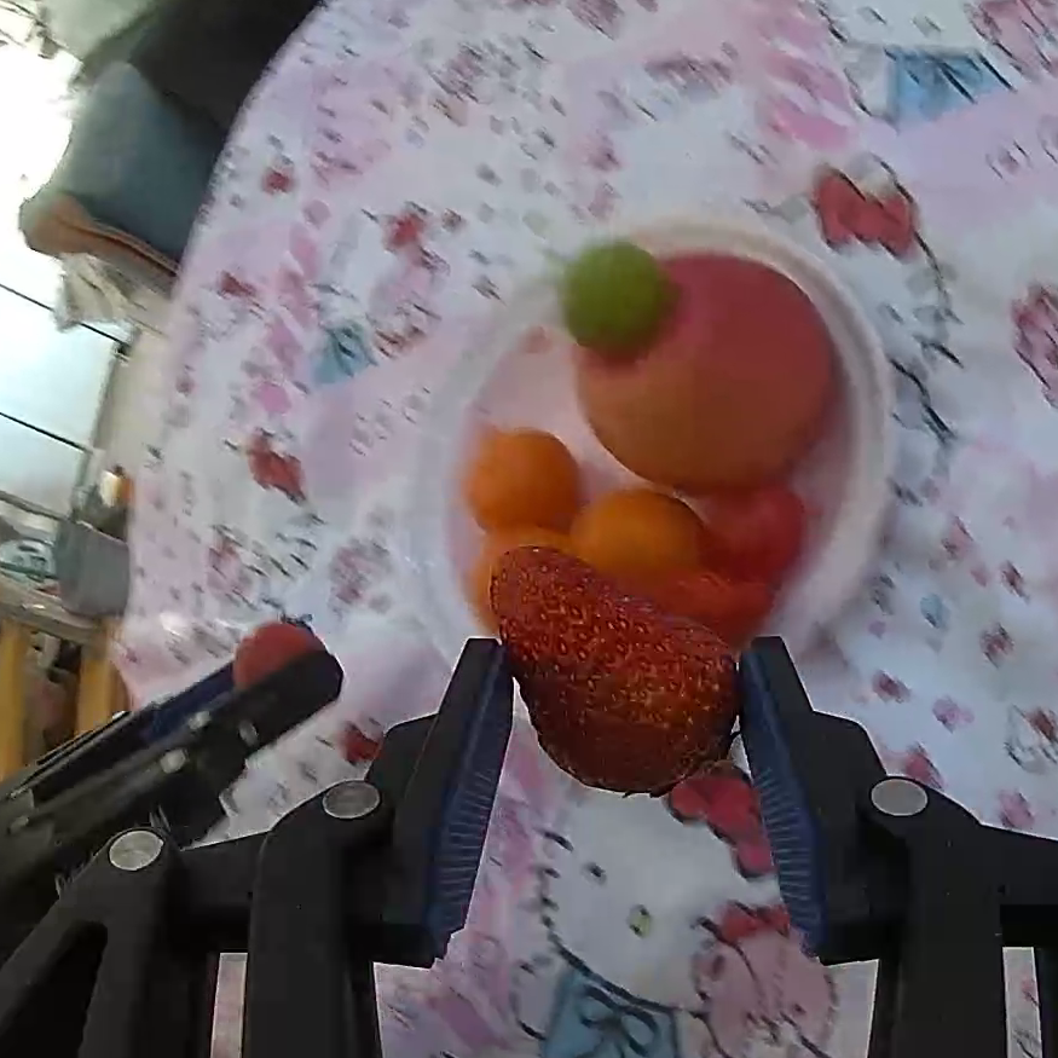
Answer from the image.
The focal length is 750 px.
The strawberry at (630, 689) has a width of 4.3 centimeters.
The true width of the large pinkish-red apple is 7.8 centimeters.
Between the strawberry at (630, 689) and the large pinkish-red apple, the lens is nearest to the strawberry.
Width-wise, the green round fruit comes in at 3.1 centimeters.
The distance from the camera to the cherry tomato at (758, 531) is 22.7 centimeters.
